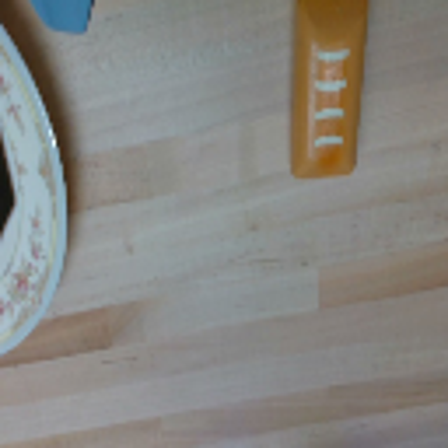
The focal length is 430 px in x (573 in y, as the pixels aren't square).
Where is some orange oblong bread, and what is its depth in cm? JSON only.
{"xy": [330, 36], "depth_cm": 28.8}
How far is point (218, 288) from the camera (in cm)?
39.0
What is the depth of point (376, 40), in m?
0.314
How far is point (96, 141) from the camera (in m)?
0.340
